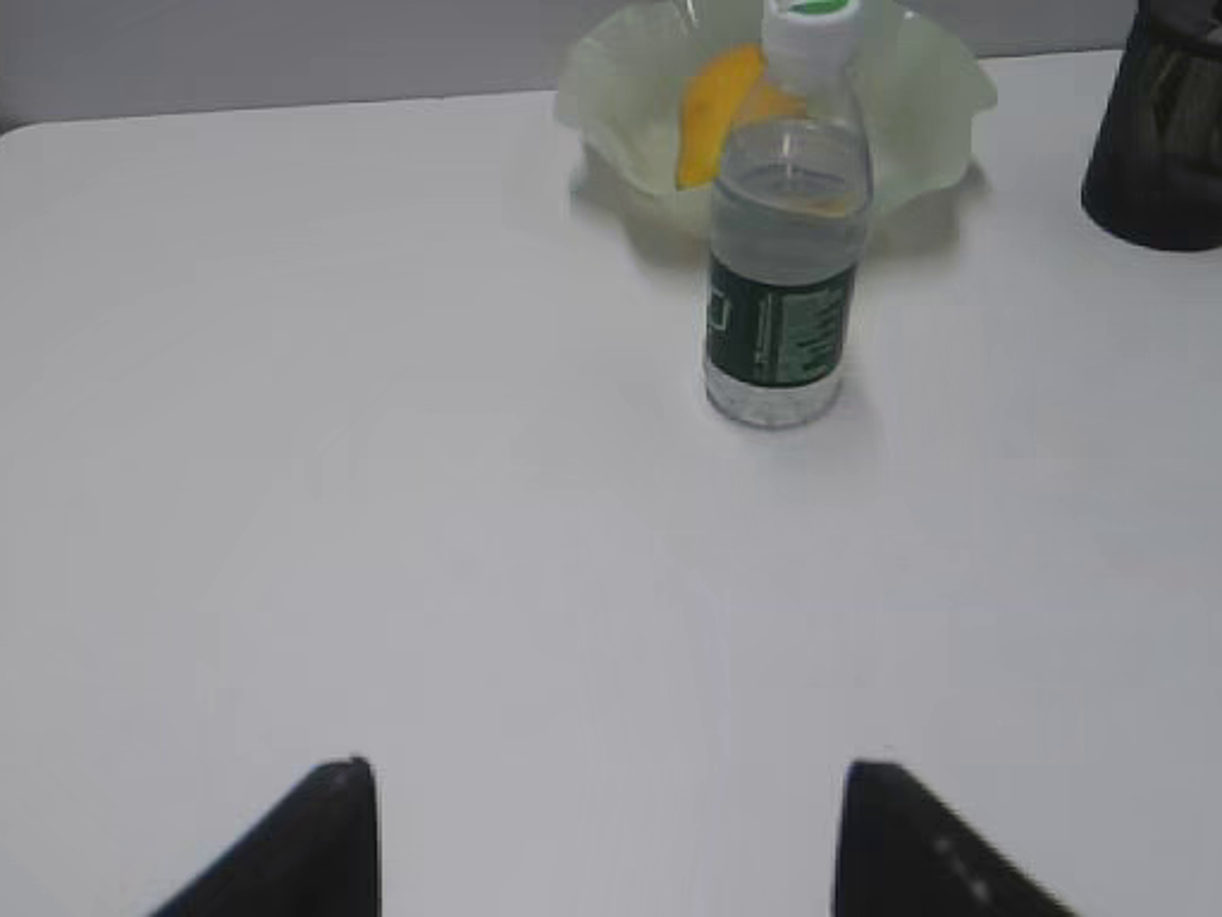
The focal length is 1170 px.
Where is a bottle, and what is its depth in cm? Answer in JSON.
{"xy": [793, 192], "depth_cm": 41.8}
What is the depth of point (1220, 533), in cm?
44.9
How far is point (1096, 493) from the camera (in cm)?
46.4
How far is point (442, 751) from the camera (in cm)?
39.7
